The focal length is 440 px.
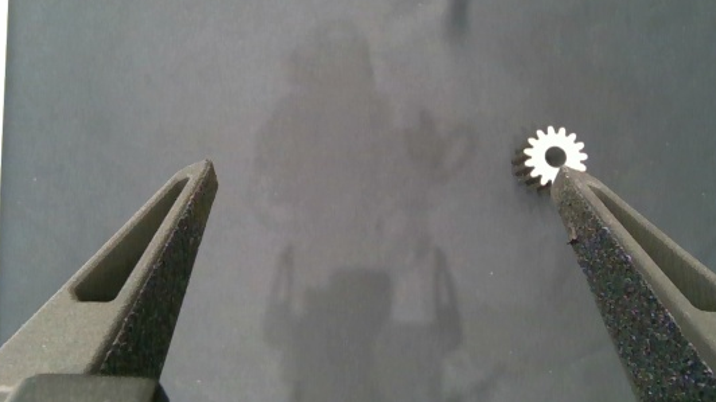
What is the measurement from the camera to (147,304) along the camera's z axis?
8.0cm

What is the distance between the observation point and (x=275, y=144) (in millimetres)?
316

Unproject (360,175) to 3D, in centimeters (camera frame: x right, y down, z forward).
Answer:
(0.1, -1.9, 31.5)

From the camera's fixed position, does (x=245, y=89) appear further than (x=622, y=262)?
Yes

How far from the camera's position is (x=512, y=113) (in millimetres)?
322

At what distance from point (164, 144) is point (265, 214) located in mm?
91

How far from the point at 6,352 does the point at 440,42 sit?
0.322 m

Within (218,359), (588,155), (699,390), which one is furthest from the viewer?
(588,155)

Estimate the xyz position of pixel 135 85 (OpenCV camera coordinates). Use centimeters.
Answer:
(-16.7, -8.7, 31.9)

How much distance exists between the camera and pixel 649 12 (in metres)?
0.335

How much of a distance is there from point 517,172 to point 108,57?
1.033 feet

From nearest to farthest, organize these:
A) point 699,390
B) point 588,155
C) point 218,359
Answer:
point 699,390 < point 218,359 < point 588,155

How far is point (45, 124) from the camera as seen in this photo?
0.314 m

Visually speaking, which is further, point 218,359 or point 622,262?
point 218,359

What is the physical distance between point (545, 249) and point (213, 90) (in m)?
0.266

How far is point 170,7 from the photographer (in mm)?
328

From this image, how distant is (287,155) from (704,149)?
1.000 feet

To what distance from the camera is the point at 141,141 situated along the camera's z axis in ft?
1.030

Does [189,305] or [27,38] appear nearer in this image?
[189,305]

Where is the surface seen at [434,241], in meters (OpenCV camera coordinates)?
(0.053, 0.028, 0.310)

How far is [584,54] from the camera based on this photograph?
0.329 metres

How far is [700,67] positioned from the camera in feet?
1.081

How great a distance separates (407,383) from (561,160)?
0.184m
